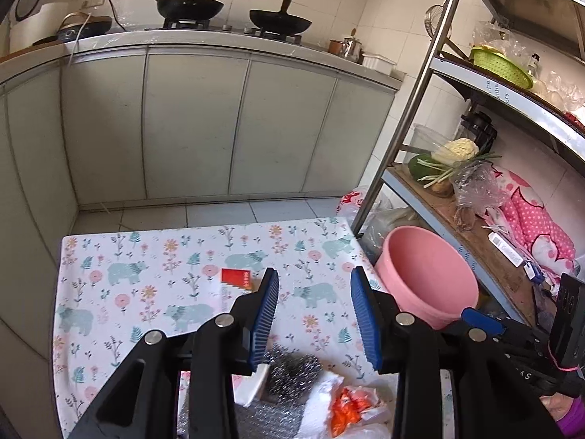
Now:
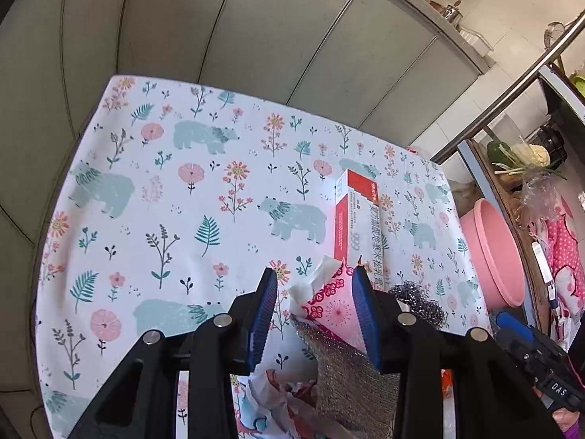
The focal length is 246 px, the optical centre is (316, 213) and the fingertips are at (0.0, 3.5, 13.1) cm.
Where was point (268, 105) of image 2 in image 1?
[165, 233]
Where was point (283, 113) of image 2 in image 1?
[175, 236]
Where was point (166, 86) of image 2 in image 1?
[96, 240]
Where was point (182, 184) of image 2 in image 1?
[118, 308]
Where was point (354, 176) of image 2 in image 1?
[226, 273]
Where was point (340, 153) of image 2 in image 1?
[226, 251]
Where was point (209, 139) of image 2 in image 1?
[129, 274]
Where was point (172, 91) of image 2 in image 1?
[100, 243]
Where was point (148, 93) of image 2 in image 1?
[87, 248]
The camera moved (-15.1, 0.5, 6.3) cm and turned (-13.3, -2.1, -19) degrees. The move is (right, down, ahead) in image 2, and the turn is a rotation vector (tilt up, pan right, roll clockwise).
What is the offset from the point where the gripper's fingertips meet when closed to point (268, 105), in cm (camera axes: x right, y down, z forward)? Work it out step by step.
In image 1: (165, 233)
Lens distortion: too large to triangulate
Depth ≈ 25.8 cm
Right of the camera ≈ -5.4 cm
Down from the camera ≈ -12.3 cm
From the fingertips = (right, down, depth) − fingertips = (-5.4, -12.3, 25.8) − (0.0, 3.5, 13.1) = (-5.4, -15.8, 12.7) cm
Between the fingers? no
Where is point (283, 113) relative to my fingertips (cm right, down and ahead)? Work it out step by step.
In image 1: (175, 236)
Lens distortion: too large to triangulate
Depth ≈ 26.5 cm
Right of the camera ≈ -3.8 cm
Down from the camera ≈ -11.5 cm
From the fingertips = (right, down, depth) − fingertips = (-3.8, -11.5, 26.5) − (0.0, 3.5, 13.1) = (-3.8, -15.0, 13.4) cm
Between the fingers? no
